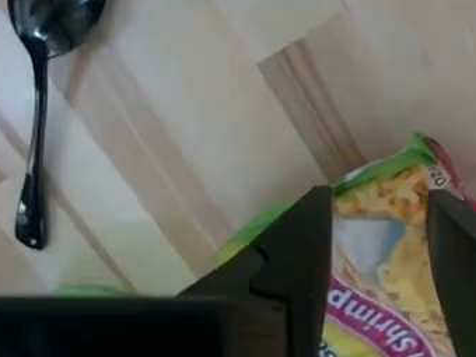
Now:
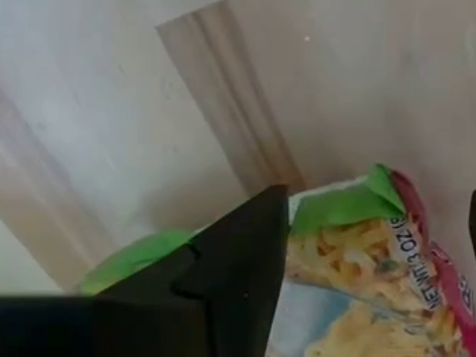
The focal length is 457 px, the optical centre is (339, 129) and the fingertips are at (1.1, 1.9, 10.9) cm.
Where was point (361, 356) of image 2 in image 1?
[419, 273]
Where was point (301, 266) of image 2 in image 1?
[369, 208]
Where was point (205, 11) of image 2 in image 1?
[289, 48]
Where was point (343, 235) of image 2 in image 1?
[395, 180]
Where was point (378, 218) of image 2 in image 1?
[417, 165]
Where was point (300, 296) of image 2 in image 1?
[368, 228]
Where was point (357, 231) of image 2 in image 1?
[404, 176]
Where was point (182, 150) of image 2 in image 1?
[278, 150]
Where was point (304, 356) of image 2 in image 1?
[377, 274]
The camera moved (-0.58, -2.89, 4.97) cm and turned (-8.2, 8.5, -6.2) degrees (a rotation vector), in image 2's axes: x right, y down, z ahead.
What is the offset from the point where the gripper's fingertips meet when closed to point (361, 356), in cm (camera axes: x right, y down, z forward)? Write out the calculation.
In image 1: (419, 273)
Lens distortion: small
Corrected for the turn = (419, 273) rotated by (8.2, -8.5, 6.2) degrees = (337, 206)
Parallax in y = 206 − 356 = -150 px
Pixels from centre = 206 − 129 = 77 px
Depth = (focal length × move down − pixels from centre × move ahead) ÷ parallax = (457 × (-2.89) − 77 × 4.97) ÷ (-150) = (-1320.73 − 382.69) ÷ (-150) = -1703.42 ÷ (-150) = 11.4 cm
Right of the camera = (x − centre x) × depth ÷ focal length = (361 − 339) × 11.4 ÷ 457 = 0.5 cm
Down from the camera = (y − centre y) × depth ÷ focal length = (356 − 129) × 11.4 ÷ 457 = 5.7 cm
From the fingertips = (right, down, depth) − fingertips = (0.5, 5.7, 11.4) − (1.1, 1.9, 10.9) = (-0.6, 3.8, 0.5) cm
Would the fingertips close on that exact spot? no
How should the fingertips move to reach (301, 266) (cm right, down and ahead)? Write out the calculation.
In image 1: (369, 208)
Lens distortion: small
Corrected for the turn = (369, 208) rotated by (8.2, -8.5, 6.2) degrees = (296, 141)
Parallax in y = 141 − 266 = -125 px
Pixels from centre = 141 − 129 = 12 px
Depth = (focal length × move down − pixels from centre × move ahead) ÷ parallax = (457 × (-2.89) − 12 × 4.97) ÷ (-125) = (-1320.73 − 59.64) ÷ (-125) = -1380.37 ÷ (-125) = 11.0 cm
Right of the camera = (x − centre x) × depth ÷ focal length = (301 − 339) × 11.0 ÷ 457 = -0.9 cm
Down from the camera = (y − centre y) × depth ÷ focal length = (266 − 129) × 11.0 ÷ 457 = 3.3 cm
From the fingertips = (right, down, depth) − fingertips = (-0.9, 3.3, 11.0) − (1.1, 1.9, 10.9) = (-2.0, 1.4, 0.1) cm
Would the fingertips close on that exact spot? maybe
